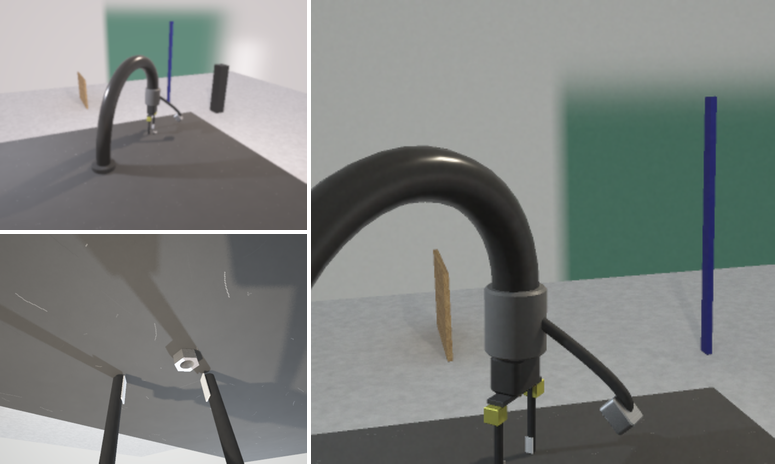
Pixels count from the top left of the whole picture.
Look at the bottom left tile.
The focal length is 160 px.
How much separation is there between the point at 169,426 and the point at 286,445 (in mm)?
356

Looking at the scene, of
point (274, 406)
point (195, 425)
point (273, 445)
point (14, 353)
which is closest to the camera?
point (14, 353)

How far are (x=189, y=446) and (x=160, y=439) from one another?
10.0cm

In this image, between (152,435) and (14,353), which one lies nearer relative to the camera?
(14,353)

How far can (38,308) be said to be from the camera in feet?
0.286

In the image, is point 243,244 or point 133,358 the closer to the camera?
point 243,244

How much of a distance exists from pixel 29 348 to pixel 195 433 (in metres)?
0.278

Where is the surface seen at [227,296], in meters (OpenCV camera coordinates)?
(0.040, -0.029, 0.088)

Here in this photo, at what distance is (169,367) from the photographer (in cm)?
13.3

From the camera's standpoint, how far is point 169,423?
0.234m

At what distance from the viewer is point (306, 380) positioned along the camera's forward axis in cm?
16.1

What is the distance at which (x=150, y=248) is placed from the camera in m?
0.069

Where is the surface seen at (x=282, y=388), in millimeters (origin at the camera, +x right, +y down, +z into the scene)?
(137, 43, 172)

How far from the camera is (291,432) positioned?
1.015ft

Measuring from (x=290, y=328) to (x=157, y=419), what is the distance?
0.178 meters

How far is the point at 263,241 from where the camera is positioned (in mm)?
69

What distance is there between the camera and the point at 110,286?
0.080 meters
